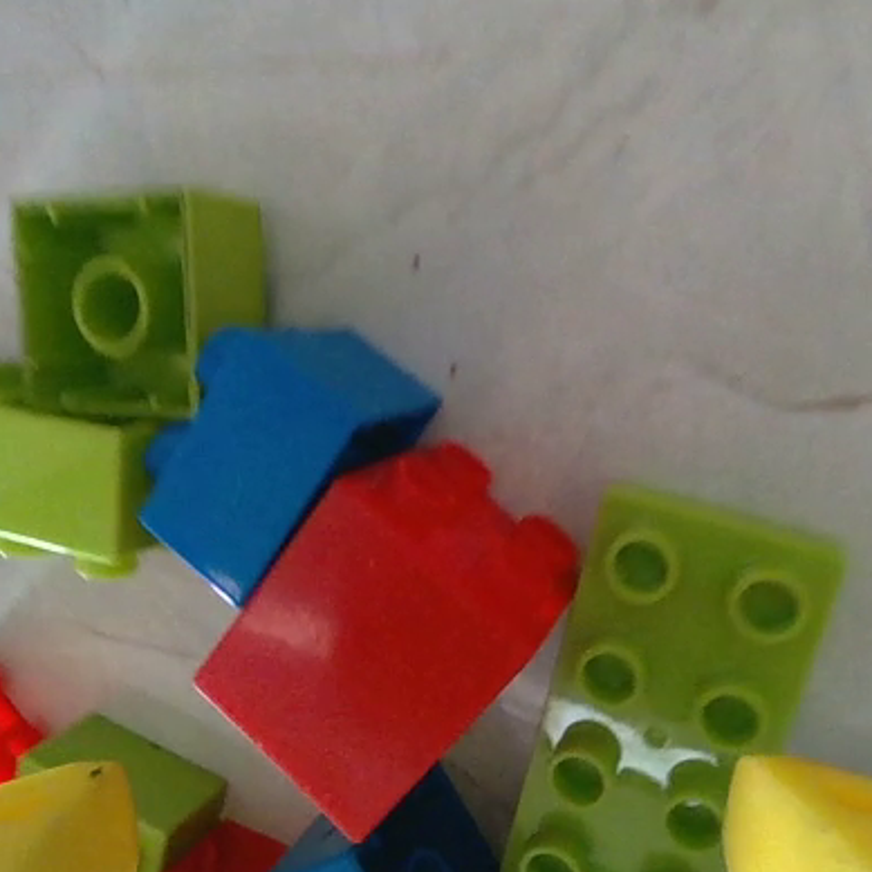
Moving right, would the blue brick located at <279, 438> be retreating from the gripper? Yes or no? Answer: no
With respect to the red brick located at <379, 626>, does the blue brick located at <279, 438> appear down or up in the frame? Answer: up
